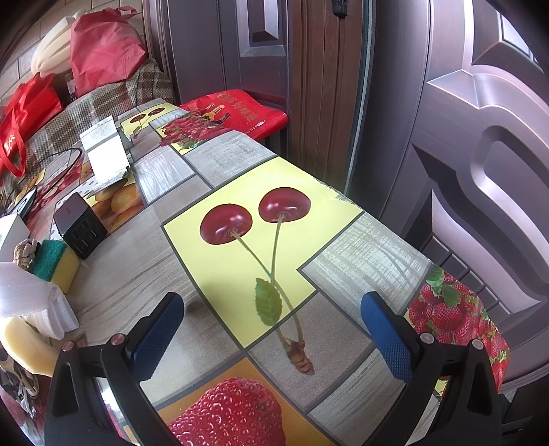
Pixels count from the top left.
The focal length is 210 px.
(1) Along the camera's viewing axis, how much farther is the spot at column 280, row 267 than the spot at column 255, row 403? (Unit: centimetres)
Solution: 4.9
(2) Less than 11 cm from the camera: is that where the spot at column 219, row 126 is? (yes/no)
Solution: no
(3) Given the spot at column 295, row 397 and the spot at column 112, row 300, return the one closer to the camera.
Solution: spot at column 295, row 397
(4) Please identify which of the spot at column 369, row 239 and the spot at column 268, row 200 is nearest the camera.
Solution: spot at column 369, row 239
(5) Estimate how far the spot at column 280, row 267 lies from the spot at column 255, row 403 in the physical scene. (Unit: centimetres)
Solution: 8.0
